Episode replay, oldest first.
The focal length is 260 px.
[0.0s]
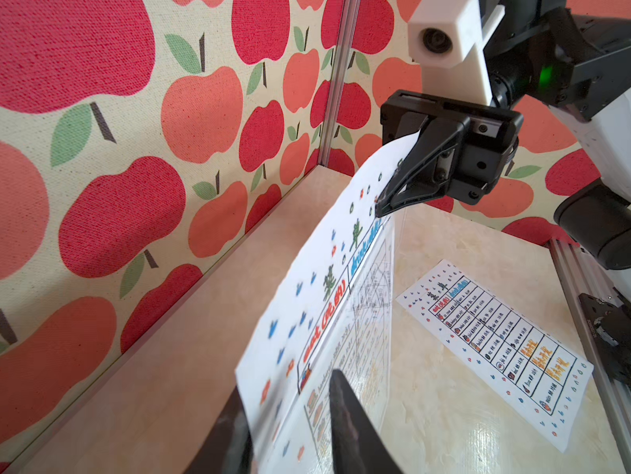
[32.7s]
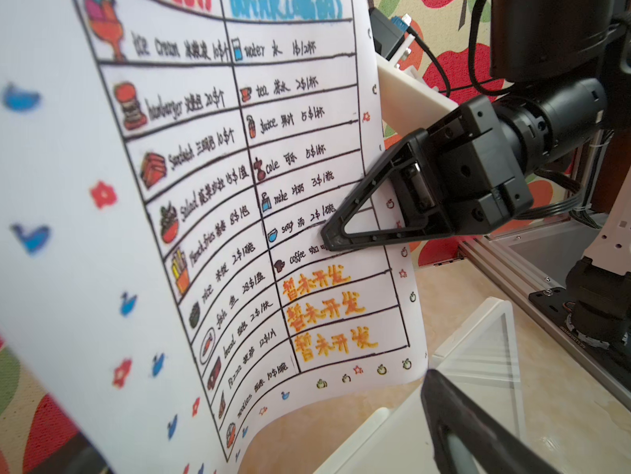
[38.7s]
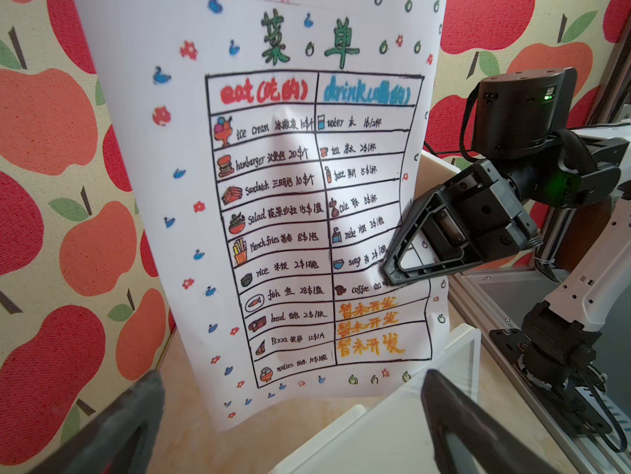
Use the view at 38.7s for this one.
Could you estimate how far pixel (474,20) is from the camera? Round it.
Approx. 0.54m
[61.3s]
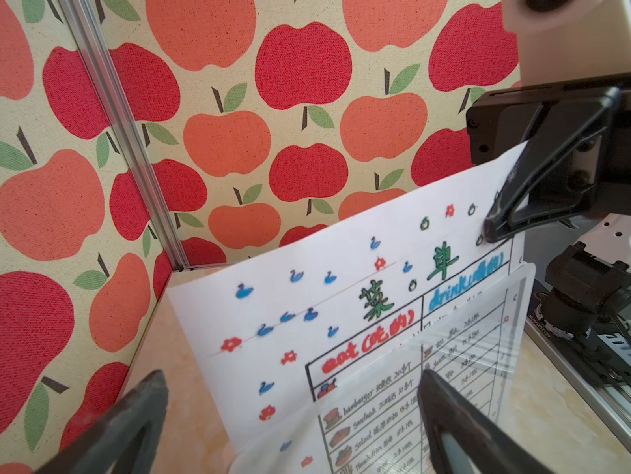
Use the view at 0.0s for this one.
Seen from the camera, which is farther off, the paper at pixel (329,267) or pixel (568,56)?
Pixel (568,56)
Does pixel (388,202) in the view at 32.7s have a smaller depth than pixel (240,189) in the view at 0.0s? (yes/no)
Yes
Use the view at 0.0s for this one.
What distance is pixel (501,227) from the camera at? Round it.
Approx. 0.88m
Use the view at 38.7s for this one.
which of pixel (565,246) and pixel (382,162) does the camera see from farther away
Pixel (565,246)
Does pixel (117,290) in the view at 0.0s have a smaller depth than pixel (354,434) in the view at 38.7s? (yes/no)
No
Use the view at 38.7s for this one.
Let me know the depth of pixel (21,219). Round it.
Approx. 0.30m
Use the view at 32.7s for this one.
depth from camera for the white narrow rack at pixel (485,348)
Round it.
Approx. 0.24m
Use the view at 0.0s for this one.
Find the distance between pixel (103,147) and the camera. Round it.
Approx. 0.28m
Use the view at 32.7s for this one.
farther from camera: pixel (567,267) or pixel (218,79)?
Pixel (567,267)
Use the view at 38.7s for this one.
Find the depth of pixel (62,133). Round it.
Approx. 0.37m
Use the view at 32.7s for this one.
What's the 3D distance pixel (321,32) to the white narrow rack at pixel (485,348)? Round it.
Approx. 0.25m
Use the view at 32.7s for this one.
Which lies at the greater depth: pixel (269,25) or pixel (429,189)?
Pixel (429,189)
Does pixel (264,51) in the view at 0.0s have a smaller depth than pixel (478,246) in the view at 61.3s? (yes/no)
No
